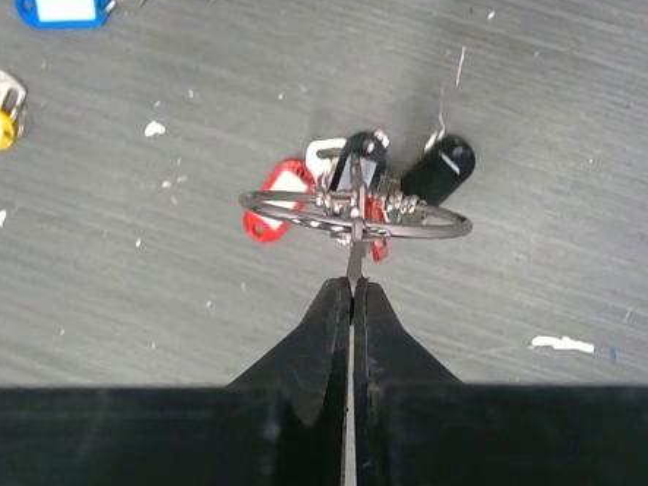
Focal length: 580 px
Report the point-to-point distance between the surface at <386, 328> and the surface at <224, 226>. Use cm.
20.4 cm
Report the point-to-point distance between the surface at <217, 49> and the surface at <487, 98>. Use cm.
12.9 cm
Report the point-to-point distance between the surface at <129, 98> and the surface at <402, 75>. Use cm.
13.5 cm
Is the surface at <386, 328> at a shallower depth than the surface at <217, 49>? True or false?
true
